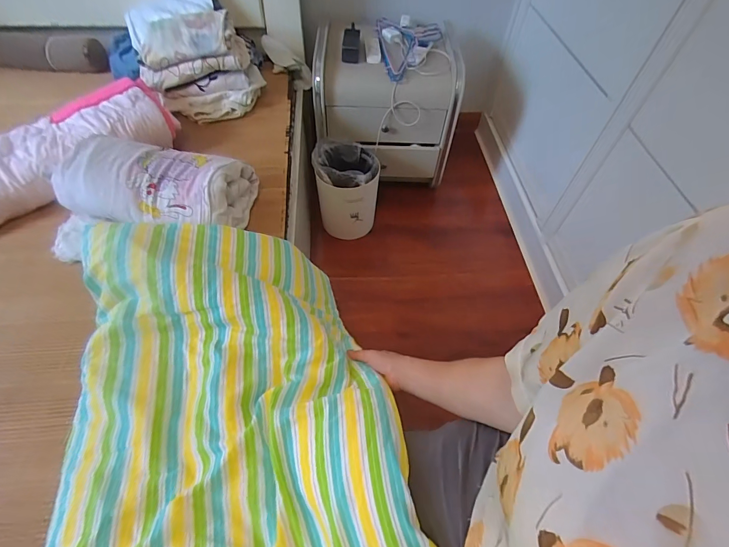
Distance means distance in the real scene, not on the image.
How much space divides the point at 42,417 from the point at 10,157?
601mm

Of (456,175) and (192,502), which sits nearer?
(192,502)

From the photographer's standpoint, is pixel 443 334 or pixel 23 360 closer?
pixel 23 360

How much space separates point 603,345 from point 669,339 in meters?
0.042

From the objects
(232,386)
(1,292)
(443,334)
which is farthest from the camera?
(443,334)

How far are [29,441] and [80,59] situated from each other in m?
1.177

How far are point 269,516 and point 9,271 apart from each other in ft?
2.392

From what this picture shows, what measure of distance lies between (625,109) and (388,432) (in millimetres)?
910

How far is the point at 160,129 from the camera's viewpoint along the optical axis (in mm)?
914

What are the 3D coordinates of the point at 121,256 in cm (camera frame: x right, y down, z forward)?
(-40.4, -2.8, 60.4)

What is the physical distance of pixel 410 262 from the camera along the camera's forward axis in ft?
4.241

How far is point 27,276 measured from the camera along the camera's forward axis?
733 millimetres

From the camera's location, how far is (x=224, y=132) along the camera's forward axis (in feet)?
3.424

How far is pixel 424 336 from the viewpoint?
1082 millimetres

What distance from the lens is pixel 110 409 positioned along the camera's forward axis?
0.534 meters

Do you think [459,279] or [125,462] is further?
[459,279]

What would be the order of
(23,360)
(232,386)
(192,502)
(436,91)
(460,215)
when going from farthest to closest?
(460,215), (436,91), (23,360), (232,386), (192,502)

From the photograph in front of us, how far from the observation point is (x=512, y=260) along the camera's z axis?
4.387 feet

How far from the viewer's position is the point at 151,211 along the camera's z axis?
2.367 ft

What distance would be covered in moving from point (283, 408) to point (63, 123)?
0.863 metres

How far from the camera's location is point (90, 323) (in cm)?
66.7

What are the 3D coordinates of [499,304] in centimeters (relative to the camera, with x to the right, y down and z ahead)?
(44.1, 10.2, 119.0)

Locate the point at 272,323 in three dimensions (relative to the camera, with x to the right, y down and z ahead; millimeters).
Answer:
(-154, 84, 610)
